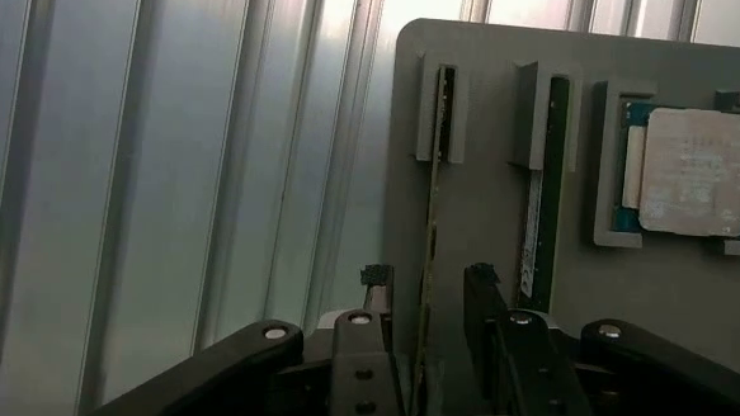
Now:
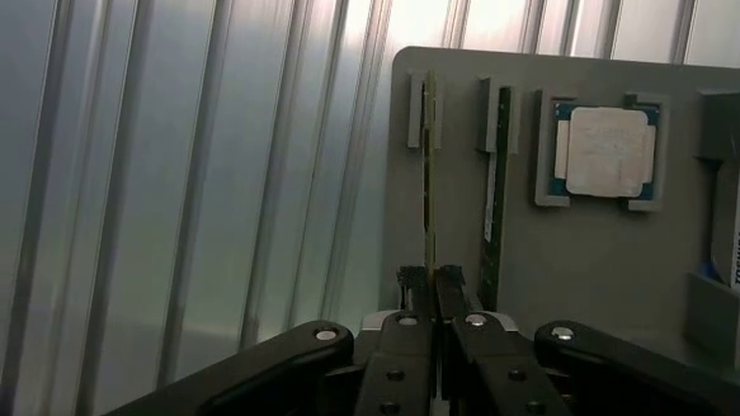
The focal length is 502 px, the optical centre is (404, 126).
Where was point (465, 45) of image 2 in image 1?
[492, 20]
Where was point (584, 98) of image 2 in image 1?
[665, 96]
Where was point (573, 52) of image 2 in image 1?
[639, 36]
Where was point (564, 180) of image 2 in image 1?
[635, 211]
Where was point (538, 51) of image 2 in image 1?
[595, 32]
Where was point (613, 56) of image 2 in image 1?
[696, 41]
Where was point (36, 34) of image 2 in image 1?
out of view
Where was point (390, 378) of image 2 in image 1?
on the gripper
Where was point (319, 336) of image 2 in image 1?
on the gripper
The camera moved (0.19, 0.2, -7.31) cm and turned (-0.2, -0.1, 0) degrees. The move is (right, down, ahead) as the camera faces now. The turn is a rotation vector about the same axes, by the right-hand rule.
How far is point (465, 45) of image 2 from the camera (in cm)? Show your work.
Match in image 1: (492, 20)
Lens distortion: small
Without the rotation = (492, 20) rotated by (0.2, 0.1, 0) degrees = (493, 18)
Disparity in x = 493 − 465 = 28 px
Pixels from centre = 493 − 404 = 89 px
Depth = (focal length × move right − pixels from centre × move ahead) ÷ disparity = (502 × 0.19 − 89 × (-7.31)) ÷ 28 = (95.38 − (-650.59)) ÷ 28 = 745.97 ÷ 28 = 26.6 cm
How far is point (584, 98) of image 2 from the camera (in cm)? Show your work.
Match in image 1: (665, 96)
Lens distortion: small
Without the rotation = (665, 96) rotated by (0.2, 0.1, 0) degrees = (666, 94)
Disparity in x = 666 − 584 = 82 px
Pixels from centre = 666 − 404 = 262 px
Depth = (focal length × move right − pixels from centre × move ahead) ÷ disparity = (502 × 0.19 − 262 × (-7.31)) ÷ 82 = (95.38 − (-1915.22)) ÷ 82 = 2010.6 ÷ 82 = 24.5 cm
